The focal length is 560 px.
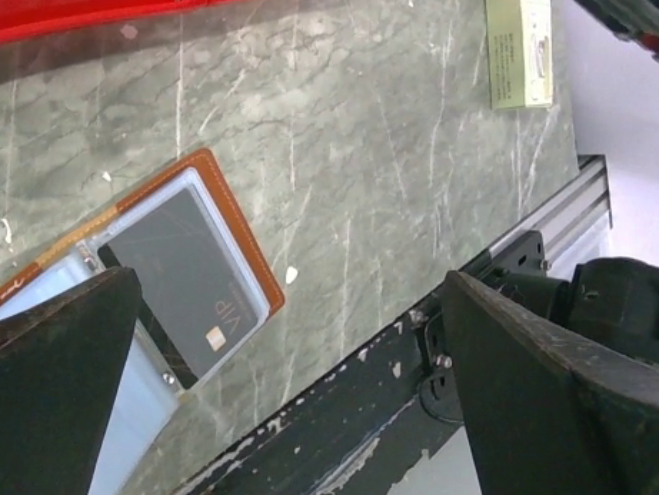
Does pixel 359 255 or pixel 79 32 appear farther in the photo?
pixel 359 255

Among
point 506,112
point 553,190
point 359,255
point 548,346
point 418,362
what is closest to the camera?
point 548,346

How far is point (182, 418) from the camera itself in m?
0.292

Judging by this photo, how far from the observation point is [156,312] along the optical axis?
263 millimetres

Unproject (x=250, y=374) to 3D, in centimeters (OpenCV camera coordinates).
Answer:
(-4.5, 7.2, 32.2)

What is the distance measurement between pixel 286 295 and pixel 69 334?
0.229 metres

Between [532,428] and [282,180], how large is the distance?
0.250 meters

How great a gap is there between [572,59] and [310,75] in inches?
17.04

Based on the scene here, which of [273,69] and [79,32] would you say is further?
[273,69]

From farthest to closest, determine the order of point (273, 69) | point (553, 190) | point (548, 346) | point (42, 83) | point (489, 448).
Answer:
point (553, 190) → point (273, 69) → point (42, 83) → point (489, 448) → point (548, 346)

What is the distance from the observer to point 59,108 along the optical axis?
23.4 cm

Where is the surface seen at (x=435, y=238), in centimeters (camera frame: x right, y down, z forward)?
(8.2, -0.8, 43.9)

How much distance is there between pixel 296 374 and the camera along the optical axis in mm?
346

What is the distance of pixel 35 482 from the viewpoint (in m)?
0.097

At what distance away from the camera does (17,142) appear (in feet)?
0.736

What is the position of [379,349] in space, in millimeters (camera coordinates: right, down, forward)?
(35, 71, 399)

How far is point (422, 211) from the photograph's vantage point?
0.425 meters

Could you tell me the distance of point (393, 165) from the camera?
39.7 cm

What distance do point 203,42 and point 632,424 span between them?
269 millimetres

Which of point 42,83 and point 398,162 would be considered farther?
point 398,162

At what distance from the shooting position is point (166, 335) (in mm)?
267

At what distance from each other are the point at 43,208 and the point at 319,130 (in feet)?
0.554
